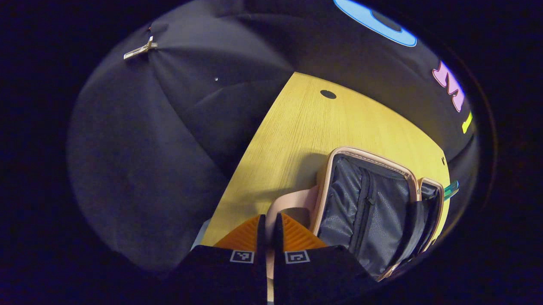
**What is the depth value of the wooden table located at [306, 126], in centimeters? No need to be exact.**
30 cm.

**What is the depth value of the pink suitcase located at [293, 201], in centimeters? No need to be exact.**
16 cm.

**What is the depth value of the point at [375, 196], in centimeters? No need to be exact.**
16 cm.

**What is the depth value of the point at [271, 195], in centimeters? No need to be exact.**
21 cm.

